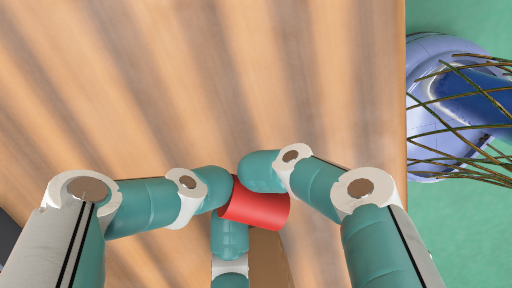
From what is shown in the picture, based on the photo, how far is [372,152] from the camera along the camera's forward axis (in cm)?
22.1

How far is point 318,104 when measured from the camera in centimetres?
19.5

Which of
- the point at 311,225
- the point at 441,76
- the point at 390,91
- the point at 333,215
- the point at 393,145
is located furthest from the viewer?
the point at 441,76

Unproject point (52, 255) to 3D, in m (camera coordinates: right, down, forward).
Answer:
(-0.040, 0.022, 0.055)

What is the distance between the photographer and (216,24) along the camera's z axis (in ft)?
0.537

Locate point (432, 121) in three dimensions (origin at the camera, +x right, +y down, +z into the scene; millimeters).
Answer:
(634, -81, 1003)

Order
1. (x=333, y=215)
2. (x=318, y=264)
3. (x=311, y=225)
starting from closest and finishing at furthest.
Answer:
(x=333, y=215) → (x=311, y=225) → (x=318, y=264)

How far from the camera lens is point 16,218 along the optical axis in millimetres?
209

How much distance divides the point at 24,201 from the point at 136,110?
0.113 metres

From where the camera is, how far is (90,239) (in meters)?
0.063

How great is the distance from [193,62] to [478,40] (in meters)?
1.340

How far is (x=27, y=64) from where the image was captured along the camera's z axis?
16.1 cm

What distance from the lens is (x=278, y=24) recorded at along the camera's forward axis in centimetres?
16.8

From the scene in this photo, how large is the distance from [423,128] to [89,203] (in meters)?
1.147

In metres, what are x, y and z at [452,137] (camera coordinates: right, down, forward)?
(0.737, -0.024, 1.047)

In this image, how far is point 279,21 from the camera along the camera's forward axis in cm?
16.7

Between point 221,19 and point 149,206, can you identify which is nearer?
point 149,206

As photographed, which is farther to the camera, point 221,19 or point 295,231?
point 295,231

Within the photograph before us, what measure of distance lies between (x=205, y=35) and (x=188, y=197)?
0.109 metres

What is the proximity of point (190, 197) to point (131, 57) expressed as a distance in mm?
112

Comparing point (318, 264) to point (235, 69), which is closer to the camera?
point (235, 69)

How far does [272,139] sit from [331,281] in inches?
7.23

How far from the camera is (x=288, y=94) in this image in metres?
0.189
